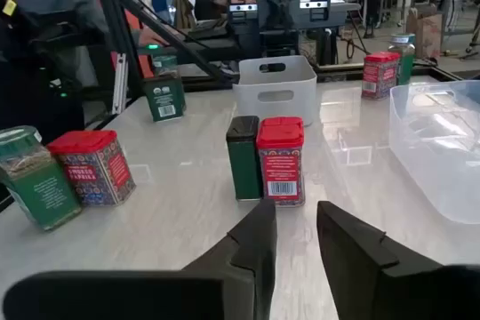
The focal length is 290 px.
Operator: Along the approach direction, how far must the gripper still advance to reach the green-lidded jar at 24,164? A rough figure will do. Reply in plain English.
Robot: Approximately 16 cm.
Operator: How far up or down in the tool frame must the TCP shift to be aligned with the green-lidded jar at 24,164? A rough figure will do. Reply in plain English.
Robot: Move 4 cm down.
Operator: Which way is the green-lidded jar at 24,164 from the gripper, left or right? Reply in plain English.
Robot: Going by the photo, left.
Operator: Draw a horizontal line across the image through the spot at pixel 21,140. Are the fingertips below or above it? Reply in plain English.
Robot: The fingertips appear below the spot at pixel 21,140 in the image.
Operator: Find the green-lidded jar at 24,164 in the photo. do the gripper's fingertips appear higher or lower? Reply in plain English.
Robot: In the photo, the gripper's fingertips appear lower than the green-lidded jar at 24,164.
